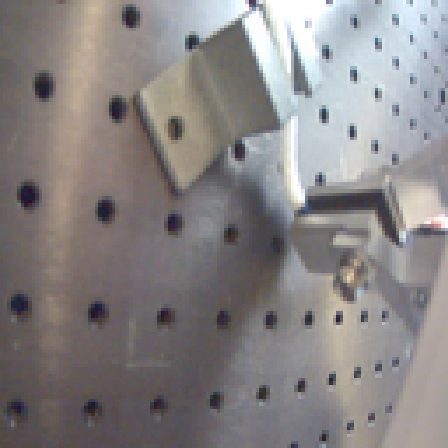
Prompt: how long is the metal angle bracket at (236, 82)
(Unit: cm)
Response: 5 centimeters

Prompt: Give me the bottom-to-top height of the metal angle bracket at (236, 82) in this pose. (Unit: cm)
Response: 3 centimeters

